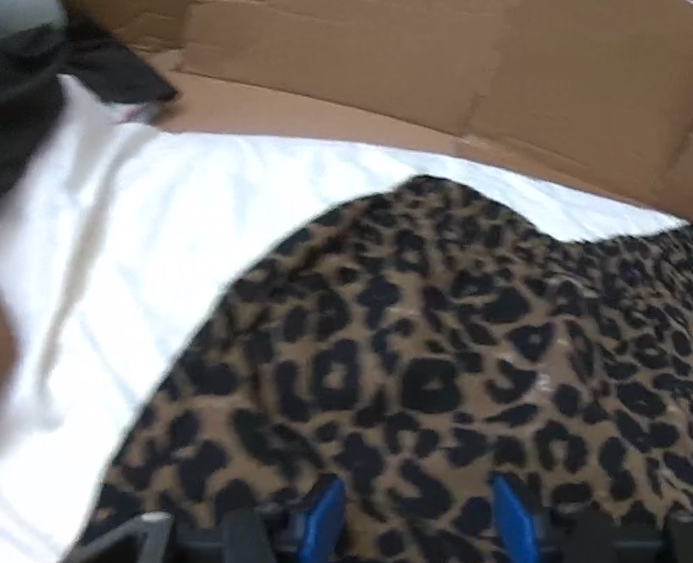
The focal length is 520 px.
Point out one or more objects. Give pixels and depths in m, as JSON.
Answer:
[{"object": "leopard-print skirt", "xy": [493, 374], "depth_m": 0.240}, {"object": "flattened cardboard wall", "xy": [424, 33], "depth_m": 0.450}, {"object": "white sheet", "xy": [132, 263], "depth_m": 0.276}]

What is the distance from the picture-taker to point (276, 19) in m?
0.478

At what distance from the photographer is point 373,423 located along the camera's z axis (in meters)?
0.226

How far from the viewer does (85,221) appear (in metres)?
0.277

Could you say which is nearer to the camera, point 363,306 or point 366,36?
point 363,306

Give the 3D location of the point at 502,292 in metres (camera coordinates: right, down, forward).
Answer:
(0.087, 0.005, 0.278)

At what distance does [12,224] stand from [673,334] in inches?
16.85

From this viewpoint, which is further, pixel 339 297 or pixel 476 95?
pixel 476 95

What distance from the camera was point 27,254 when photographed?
0.823 feet

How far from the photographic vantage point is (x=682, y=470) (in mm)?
222

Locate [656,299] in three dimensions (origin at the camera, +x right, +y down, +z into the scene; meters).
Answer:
(0.212, 0.006, 0.307)

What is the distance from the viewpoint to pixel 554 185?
0.444m

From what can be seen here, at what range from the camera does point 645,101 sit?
1.345ft

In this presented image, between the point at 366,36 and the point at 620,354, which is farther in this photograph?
the point at 366,36

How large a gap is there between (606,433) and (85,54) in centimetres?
49.4

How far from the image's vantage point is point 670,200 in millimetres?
458

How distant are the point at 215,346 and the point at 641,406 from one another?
0.228m

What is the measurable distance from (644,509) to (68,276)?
0.322m
